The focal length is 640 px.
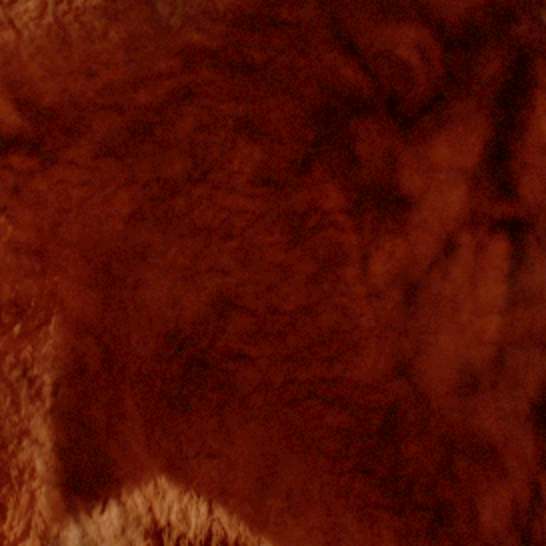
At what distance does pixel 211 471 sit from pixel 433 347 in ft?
4.79

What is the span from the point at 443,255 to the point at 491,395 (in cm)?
86

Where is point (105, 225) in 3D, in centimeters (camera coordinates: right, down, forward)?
(-88, -26, 326)

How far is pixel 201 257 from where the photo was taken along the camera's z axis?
346 centimetres

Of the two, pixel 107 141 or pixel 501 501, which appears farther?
pixel 501 501

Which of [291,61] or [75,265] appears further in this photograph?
[291,61]

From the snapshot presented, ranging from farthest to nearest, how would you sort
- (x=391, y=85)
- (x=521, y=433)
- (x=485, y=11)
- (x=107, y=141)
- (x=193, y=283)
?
(x=521, y=433) > (x=485, y=11) > (x=391, y=85) > (x=193, y=283) > (x=107, y=141)

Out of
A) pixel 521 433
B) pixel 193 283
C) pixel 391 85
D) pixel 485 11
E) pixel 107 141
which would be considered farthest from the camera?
pixel 521 433

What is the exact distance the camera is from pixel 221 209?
345 centimetres

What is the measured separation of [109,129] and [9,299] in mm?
993

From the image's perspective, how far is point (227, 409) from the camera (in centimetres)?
357

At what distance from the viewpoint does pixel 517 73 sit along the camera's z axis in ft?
13.6

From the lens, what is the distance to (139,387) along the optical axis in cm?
336

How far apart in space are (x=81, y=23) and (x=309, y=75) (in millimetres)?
1304

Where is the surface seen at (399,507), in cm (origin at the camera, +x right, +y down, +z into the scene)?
(63, 119, 385)

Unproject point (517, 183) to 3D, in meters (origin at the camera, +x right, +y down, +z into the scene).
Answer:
(1.48, -0.60, 4.17)

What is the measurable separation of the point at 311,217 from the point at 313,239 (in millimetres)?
122

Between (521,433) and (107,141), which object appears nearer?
(107,141)

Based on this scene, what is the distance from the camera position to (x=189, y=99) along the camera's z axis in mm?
3322

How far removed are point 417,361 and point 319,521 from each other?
1.01 m

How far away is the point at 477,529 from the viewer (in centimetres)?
400

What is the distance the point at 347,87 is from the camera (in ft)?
11.9

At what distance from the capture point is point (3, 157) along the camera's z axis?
3.09 metres
